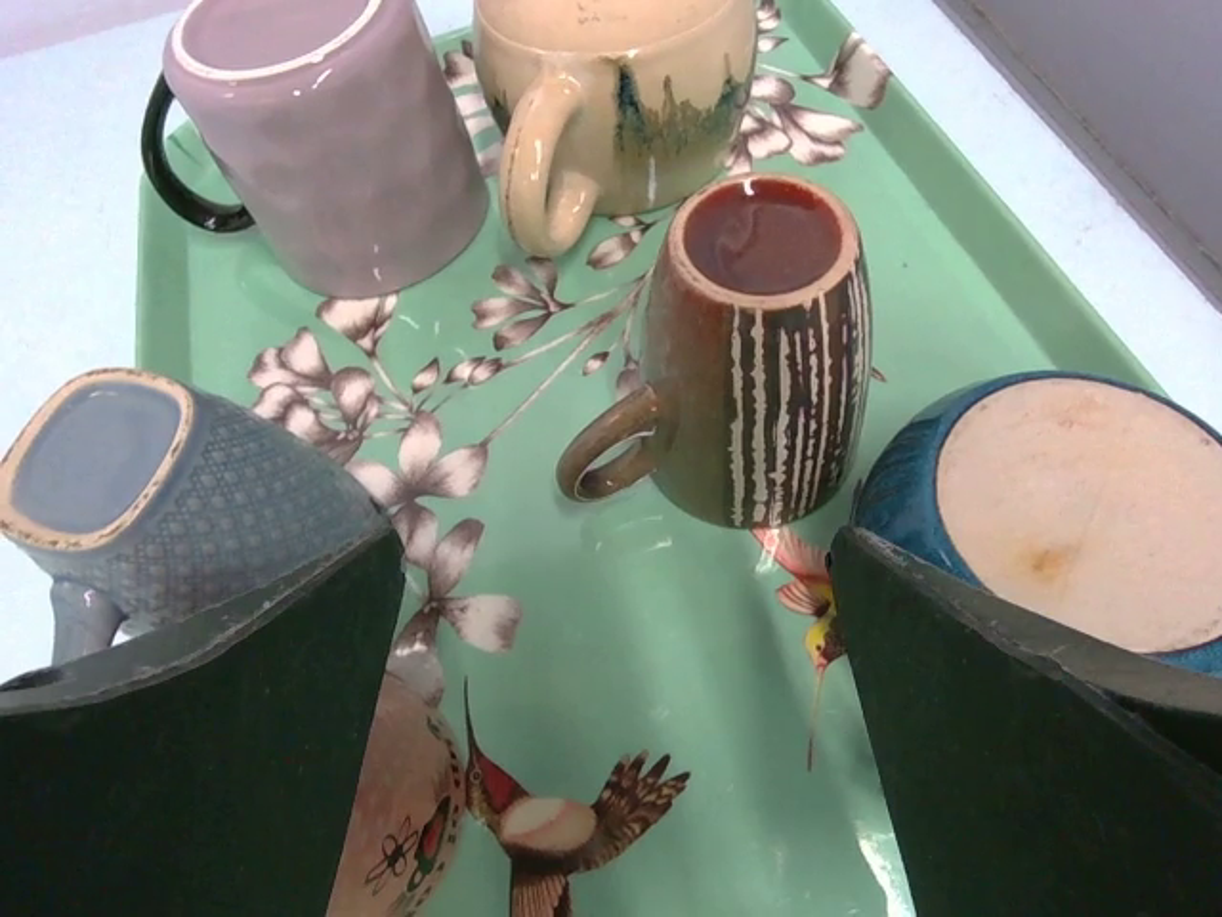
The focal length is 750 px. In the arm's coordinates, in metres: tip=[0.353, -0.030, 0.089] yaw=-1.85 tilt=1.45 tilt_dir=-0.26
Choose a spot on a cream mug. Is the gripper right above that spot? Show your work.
Cream mug: pixel (611, 88)
Spot straight below the gripper: (650, 654)
Error right in the picture ≈ -0.001 m
Error up in the picture ≈ 0.159 m
Picture right, in the arm's axes = (cos(yaw), sin(yaw)) = (cos(-1.85), sin(-1.85)) = (-0.276, -0.961)
Picture up, in the arm's axes = (-sin(yaw), cos(yaw)) = (0.961, -0.276)
Move = error right × picture right + error up × picture up = -0.001 × (-0.276, -0.961) + 0.159 × (0.961, -0.276) = (0.153, -0.043) m
Goal = tip + move = (0.353, -0.030) + (0.153, -0.043) = (0.506, -0.073) m
Distance to move = √(0.153² + (-0.043)²) = 0.159 m
Lined up (within 0.02 m)? 0.159 ≥ 0.02, so no
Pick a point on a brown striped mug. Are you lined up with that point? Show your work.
Brown striped mug: pixel (755, 363)
Spot straight below the gripper: (650, 654)
Error right in the picture ≈ 0.032 m
Error up in the picture ≈ 0.039 m
Picture right, in the arm's axes = (cos(yaw), sin(yaw)) = (cos(-1.85), sin(-1.85)) = (-0.276, -0.961)
Picture up, in the arm's axes = (-sin(yaw), cos(yaw)) = (0.961, -0.276)
Move = error right × picture right + error up × picture up = 0.032 × (-0.276, -0.961) + 0.039 × (0.961, -0.276) = (0.029, -0.042) m
Goal = tip + move = (0.353, -0.030) + (0.029, -0.042) = (0.382, -0.072) m
Distance to move = √(0.029² + (-0.042)²) = 0.051 m
Lined up (within 0.02 m)? 0.051 ≥ 0.02, so no
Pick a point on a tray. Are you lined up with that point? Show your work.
Tray: pixel (650, 612)
Spot straight below the gripper: (650, 654)
Error right in the picture ≈ 0.001 m
Error up in the picture ≈ 0.012 m
Picture right, in the arm's axes = (cos(yaw), sin(yaw)) = (cos(-1.85), sin(-1.85)) = (-0.276, -0.961)
Picture up, in the arm's axes = (-sin(yaw), cos(yaw)) = (0.961, -0.276)
Move = error right × picture right + error up × picture up = 0.001 × (-0.276, -0.961) + 0.012 × (0.961, -0.276) = (0.011, -0.004) m
Goal = tip + move = (0.353, -0.030) + (0.011, -0.004) = (0.364, -0.034) m
Distance to move = √(0.011² + (-0.004)²) = 0.012 m
Lined up (within 0.02 m)? 0.012 < 0.02, so yes
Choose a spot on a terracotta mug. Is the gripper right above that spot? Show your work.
Terracotta mug: pixel (392, 812)
Spot straight below the gripper: (650, 654)
Error right in the picture ≈ -0.051 m
Error up in the picture ≈ -0.045 m
Picture right, in the arm's axes = (cos(yaw), sin(yaw)) = (cos(-1.85), sin(-1.85)) = (-0.276, -0.961)
Picture up, in the arm's axes = (-sin(yaw), cos(yaw)) = (0.961, -0.276)
Move = error right × picture right + error up × picture up = -0.051 × (-0.276, -0.961) + (-0.045) × (0.961, -0.276) = (-0.029, 0.061) m
Goal = tip + move = (0.353, -0.030) + (-0.029, 0.061) = (0.324, 0.031) m
Distance to move = √((-0.029)² + 0.061²) = 0.068 m
Lined up (within 0.02 m)? 0.068 ≥ 0.02, so no
